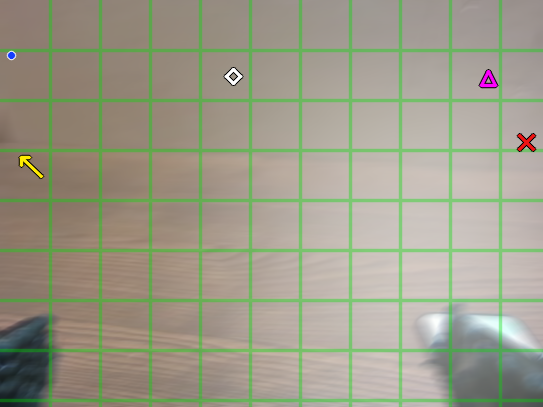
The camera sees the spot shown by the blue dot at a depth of 56.6 cm.
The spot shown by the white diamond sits 56.7 cm from the camera.
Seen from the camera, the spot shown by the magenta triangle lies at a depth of 55.9 cm.
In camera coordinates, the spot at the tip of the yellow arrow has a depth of 58.8 cm.
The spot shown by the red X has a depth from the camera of 60.2 cm.
